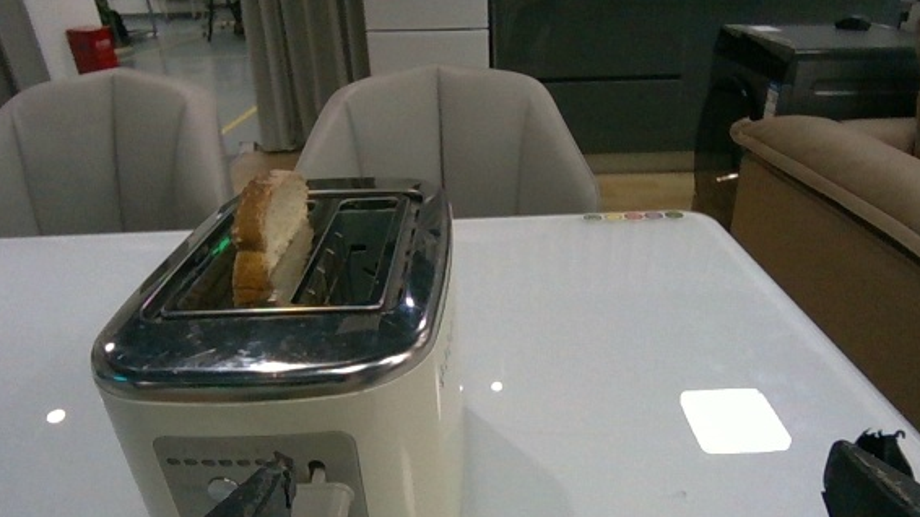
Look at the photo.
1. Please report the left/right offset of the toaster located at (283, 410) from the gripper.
8.5 cm to the left.
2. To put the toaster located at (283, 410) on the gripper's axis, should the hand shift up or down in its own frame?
Go down.
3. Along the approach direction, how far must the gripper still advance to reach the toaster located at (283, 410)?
About 12.5 cm along the axis.
